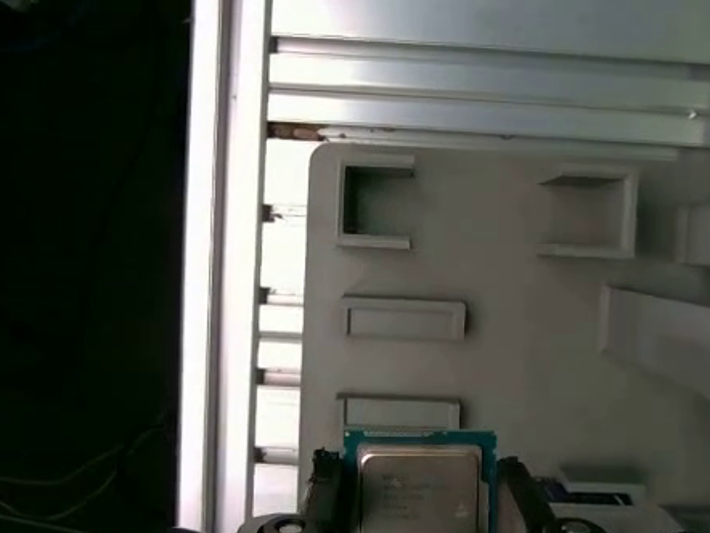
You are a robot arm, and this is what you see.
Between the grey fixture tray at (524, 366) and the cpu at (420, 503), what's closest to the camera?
The cpu
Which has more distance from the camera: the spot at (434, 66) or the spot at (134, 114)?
The spot at (134, 114)
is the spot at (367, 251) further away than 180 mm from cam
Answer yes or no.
Yes
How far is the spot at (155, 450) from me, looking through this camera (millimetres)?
1184 mm
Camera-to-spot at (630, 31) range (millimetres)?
298 mm
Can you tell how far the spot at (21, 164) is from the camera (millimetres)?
1162 mm
